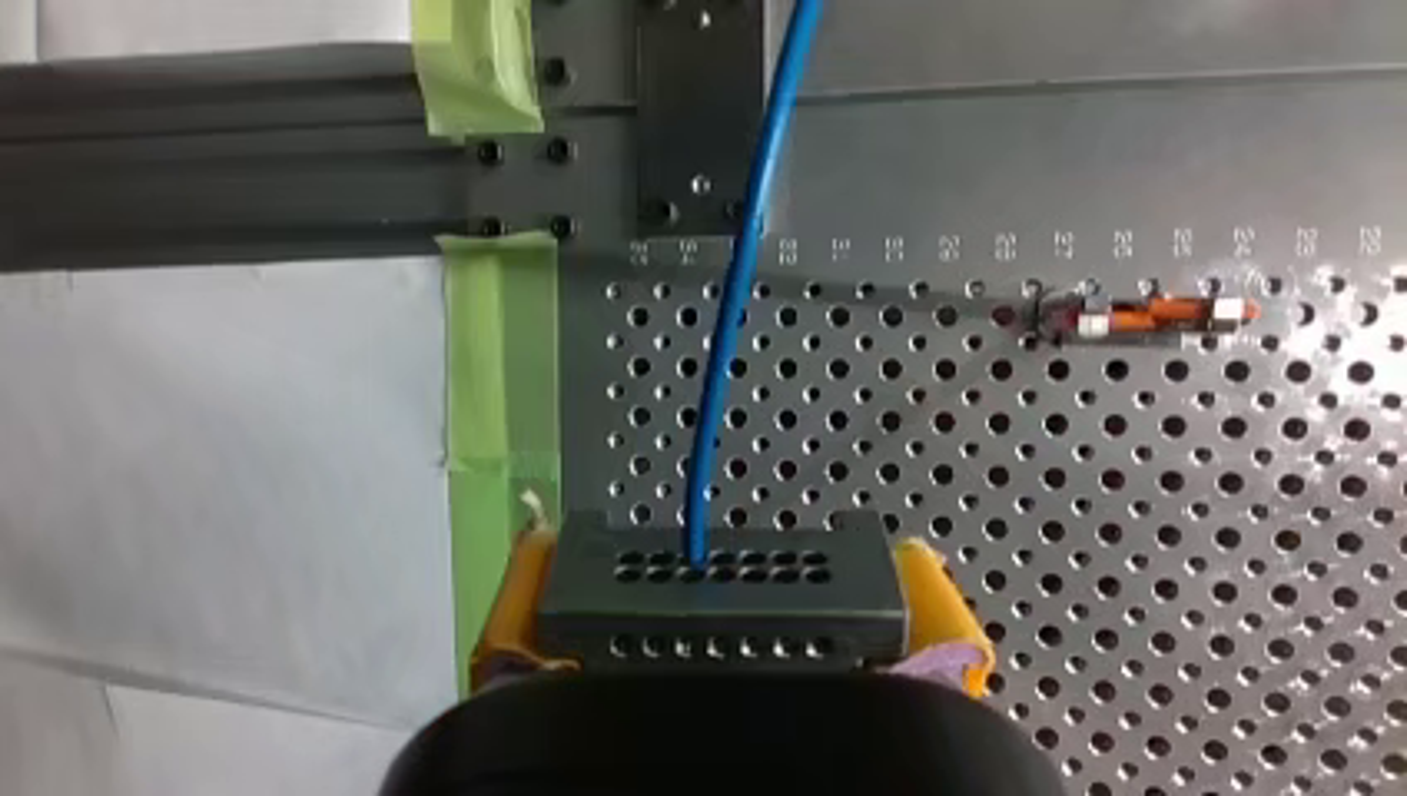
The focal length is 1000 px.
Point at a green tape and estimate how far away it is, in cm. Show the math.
Location: (472, 34)
Opposite edges: (418, 71), (534, 61)
Apparent size = √((534 - 418)² + (71 - 61)²) = 116 px
Real size ≈ 4.7 cm
Distance = focal length · real size / apparent size = 1000 · 4.7 / 116 = 40.5 cm
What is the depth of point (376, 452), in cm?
43.3
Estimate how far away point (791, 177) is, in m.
0.382
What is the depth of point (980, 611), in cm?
38.5
